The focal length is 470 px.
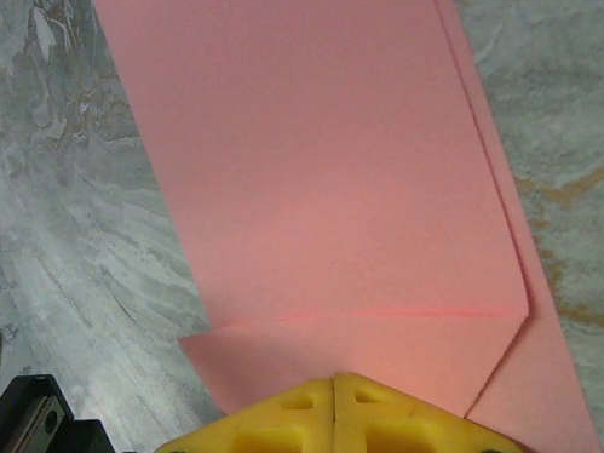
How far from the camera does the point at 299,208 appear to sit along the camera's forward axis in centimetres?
8.7

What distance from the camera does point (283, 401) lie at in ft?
0.264

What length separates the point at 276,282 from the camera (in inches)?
3.99

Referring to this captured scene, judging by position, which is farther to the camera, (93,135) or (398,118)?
(93,135)

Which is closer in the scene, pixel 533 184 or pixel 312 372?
pixel 533 184

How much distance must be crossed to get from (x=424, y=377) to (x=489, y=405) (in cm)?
1.1

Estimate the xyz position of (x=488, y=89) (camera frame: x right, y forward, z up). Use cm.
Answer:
(2.1, 5.3, 1.6)

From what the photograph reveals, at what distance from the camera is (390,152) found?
0.218 feet

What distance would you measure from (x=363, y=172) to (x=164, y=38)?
0.212ft

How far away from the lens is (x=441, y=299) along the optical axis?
0.220 feet

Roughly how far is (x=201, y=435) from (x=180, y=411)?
0.428ft

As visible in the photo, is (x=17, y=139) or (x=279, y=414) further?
(x=17, y=139)

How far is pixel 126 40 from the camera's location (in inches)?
4.89

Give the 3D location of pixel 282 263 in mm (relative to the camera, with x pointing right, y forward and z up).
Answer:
(-4, 97, -8)

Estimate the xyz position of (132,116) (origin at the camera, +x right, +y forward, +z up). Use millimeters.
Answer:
(-48, 137, 31)

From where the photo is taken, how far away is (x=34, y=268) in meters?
0.393

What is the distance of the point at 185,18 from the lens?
9.8 centimetres

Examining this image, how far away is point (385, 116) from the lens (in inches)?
2.57

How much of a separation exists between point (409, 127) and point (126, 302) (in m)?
0.172

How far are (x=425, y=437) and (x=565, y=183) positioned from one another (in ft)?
0.143

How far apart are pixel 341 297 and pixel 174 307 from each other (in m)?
0.088

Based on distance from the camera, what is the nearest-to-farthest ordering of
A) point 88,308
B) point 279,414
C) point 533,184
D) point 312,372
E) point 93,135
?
point 533,184 → point 279,414 → point 312,372 → point 93,135 → point 88,308

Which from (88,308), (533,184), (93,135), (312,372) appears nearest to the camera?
(533,184)
